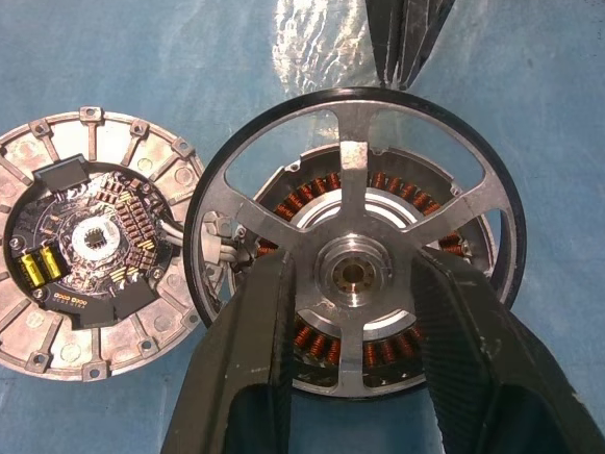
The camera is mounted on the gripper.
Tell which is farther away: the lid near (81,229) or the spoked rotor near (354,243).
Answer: lid
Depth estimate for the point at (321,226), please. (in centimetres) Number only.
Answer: 10.6
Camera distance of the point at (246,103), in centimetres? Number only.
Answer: 22.4
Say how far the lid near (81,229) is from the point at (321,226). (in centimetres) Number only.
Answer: 8.5
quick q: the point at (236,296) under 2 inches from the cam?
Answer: no
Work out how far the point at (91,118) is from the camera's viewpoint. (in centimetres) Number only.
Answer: 14.0
